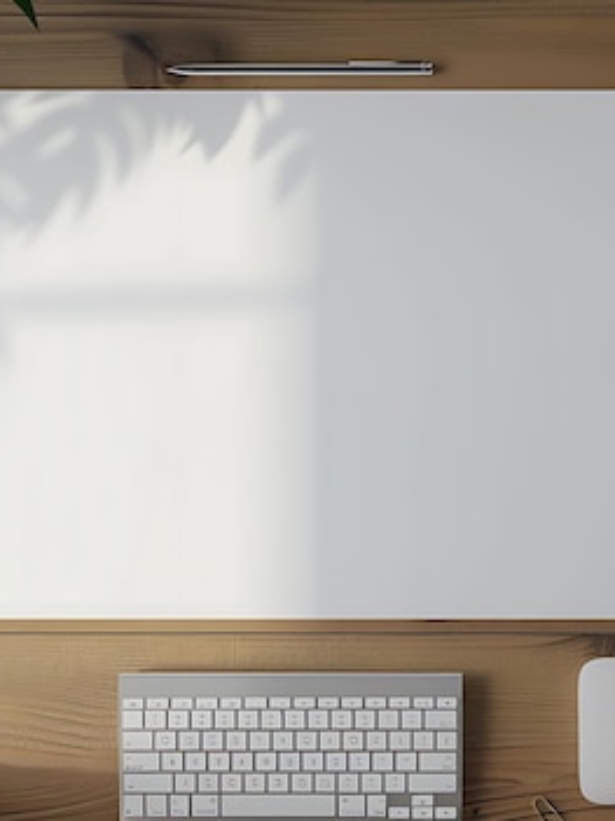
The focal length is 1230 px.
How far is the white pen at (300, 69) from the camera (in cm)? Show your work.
Edge pixels: (165, 68), (437, 68)
Physical span parallel to the image plane ≈ 21.1 cm
Apparent span = 437 − 165 = 272 px
Distance = focal length × physical span ÷ apparent span = 1230 × 21.1 ÷ 272 = 95.4 cm
